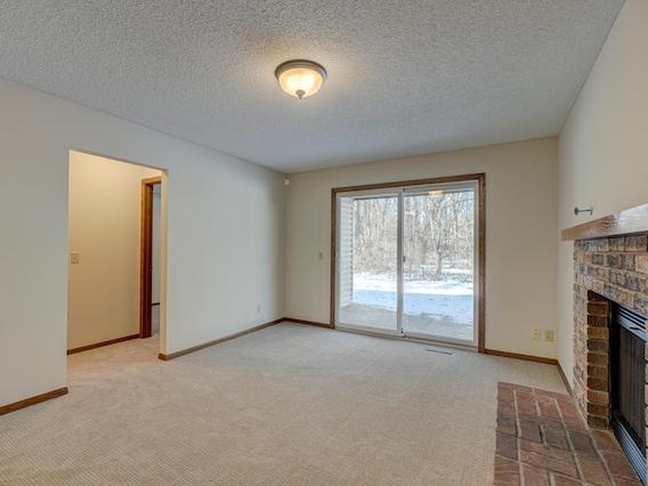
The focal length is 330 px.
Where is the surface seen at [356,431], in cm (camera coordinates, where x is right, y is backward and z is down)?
(21, -224, 127)

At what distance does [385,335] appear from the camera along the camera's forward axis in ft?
15.1

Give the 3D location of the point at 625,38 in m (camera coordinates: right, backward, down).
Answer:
(1.49, -1.71, -1.01)

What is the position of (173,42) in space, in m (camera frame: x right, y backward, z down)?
(-0.89, -1.94, -1.19)

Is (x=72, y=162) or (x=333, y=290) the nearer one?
(x=72, y=162)

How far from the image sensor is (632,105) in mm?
1675

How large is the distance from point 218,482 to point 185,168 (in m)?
3.10

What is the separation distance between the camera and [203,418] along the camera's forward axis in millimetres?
2352

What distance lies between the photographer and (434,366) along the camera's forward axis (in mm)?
3493

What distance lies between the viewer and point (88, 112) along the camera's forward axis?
2.84 m

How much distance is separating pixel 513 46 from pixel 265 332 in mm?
4134

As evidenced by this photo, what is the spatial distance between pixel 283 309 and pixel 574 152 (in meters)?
4.22

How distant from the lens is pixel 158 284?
6.21 m

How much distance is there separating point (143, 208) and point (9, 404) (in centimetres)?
262

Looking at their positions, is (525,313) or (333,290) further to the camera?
(333,290)

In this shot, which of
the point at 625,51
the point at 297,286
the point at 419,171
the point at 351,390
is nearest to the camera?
the point at 625,51

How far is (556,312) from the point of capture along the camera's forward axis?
3.63m

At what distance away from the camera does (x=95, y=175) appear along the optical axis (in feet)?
13.0

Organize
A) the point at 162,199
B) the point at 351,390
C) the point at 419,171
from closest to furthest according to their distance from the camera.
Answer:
the point at 351,390
the point at 162,199
the point at 419,171

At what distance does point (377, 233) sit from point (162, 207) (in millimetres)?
2837

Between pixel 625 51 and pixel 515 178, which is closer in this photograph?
pixel 625 51

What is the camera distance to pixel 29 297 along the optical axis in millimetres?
2477

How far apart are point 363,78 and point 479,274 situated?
2733mm
